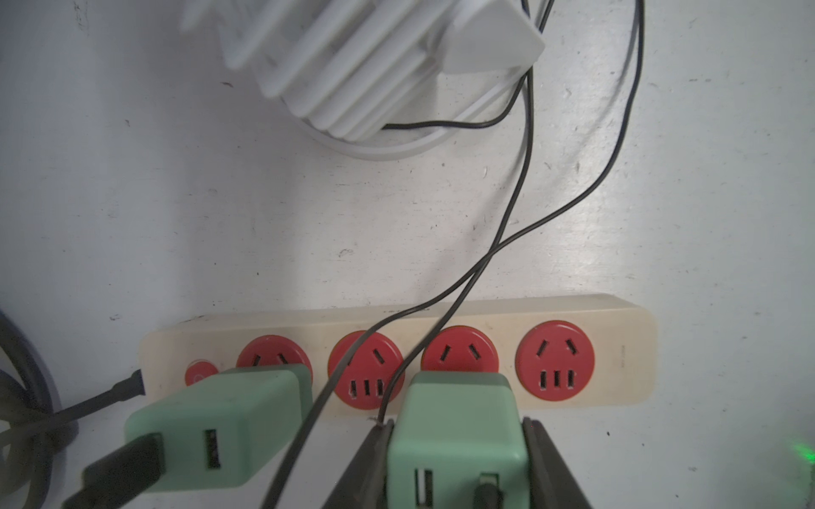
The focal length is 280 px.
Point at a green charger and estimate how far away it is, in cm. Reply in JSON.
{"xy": [459, 406], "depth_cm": 9.4}
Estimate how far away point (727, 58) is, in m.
0.14
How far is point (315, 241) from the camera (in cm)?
15.8
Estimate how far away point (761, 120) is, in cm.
14.5
